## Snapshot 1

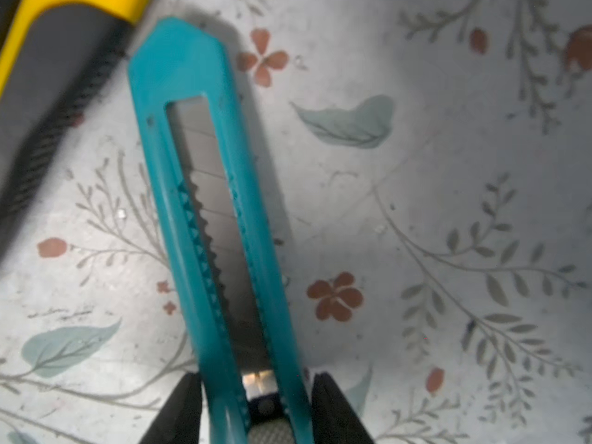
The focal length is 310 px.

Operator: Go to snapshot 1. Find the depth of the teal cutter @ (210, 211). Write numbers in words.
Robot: Three inches
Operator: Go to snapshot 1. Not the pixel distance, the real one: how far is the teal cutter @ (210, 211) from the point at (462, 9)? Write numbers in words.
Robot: Three inches
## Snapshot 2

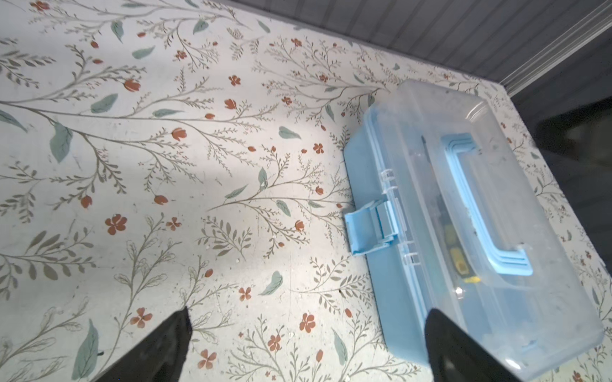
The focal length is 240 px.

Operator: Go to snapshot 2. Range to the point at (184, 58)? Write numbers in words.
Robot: Twelve inches
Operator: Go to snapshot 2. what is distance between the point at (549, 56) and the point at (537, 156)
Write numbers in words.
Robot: Ten inches
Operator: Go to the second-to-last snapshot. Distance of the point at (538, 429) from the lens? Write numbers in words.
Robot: Five inches
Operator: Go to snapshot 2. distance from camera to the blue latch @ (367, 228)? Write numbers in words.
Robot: Eleven inches
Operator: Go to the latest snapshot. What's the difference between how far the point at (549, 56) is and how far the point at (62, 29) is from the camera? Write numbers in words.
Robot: Fourteen inches
